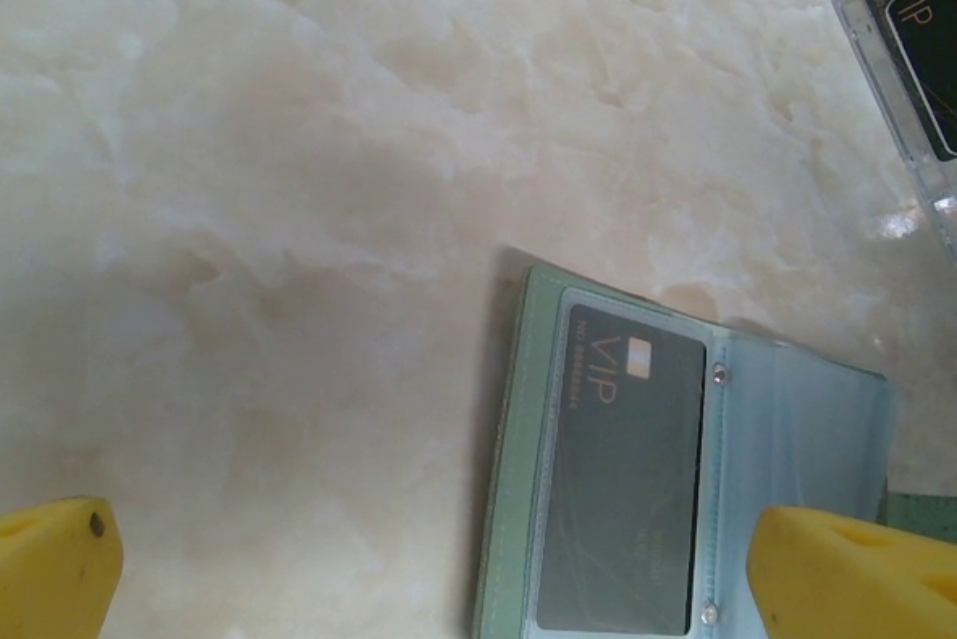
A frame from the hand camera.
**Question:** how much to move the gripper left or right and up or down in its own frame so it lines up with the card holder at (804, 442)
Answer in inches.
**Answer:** Shift 4.8 inches to the right and 2.4 inches down.

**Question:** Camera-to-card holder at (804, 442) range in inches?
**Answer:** 8.2 inches or so.

